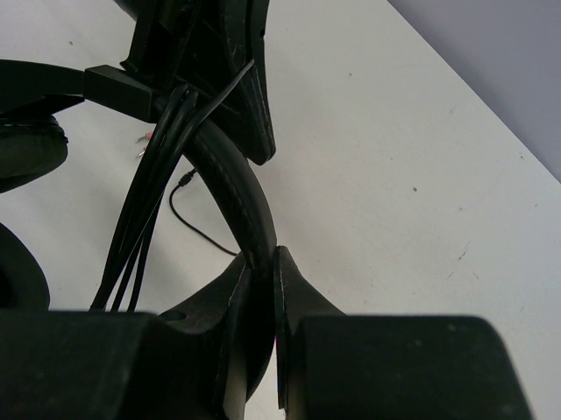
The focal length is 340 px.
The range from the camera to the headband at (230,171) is 11 centimetres.
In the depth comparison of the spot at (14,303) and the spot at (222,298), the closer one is the spot at (222,298).
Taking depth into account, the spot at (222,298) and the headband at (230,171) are 4 centimetres apart.
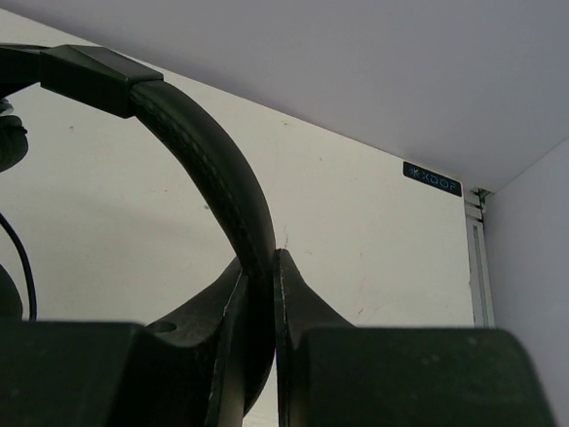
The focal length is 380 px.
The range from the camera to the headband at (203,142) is 10 centimetres.
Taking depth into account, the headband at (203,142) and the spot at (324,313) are 6 centimetres apart.
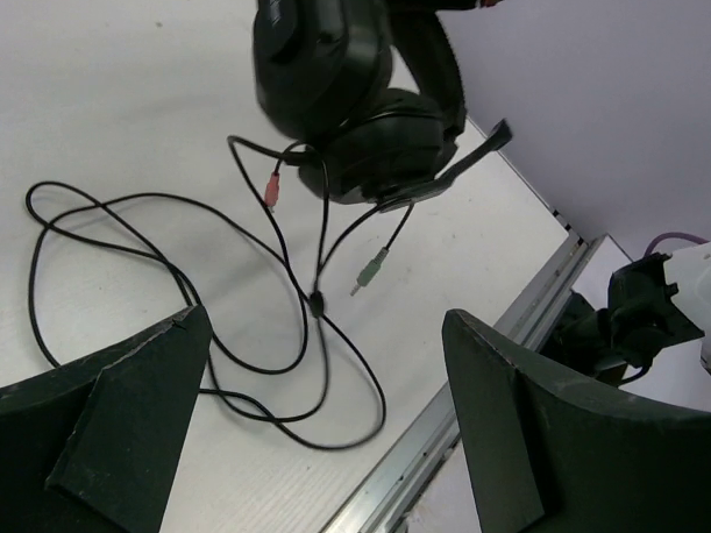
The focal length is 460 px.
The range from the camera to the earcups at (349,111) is 22 centimetres.
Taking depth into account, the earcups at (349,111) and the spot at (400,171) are 5 centimetres apart.
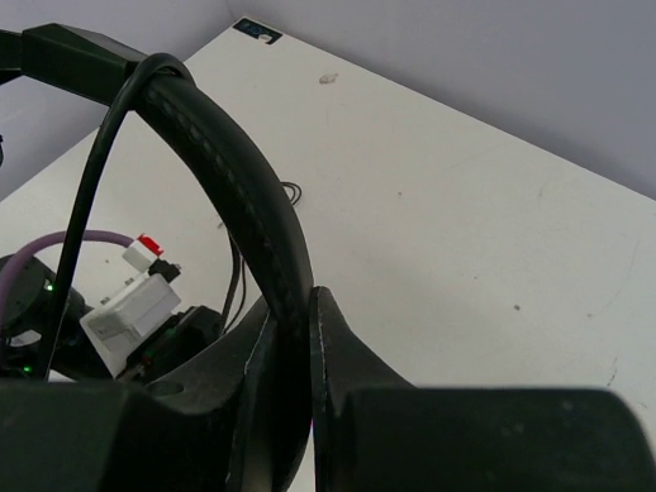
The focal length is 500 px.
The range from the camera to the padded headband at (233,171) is 10 centimetres.
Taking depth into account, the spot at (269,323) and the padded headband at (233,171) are 4 centimetres apart.
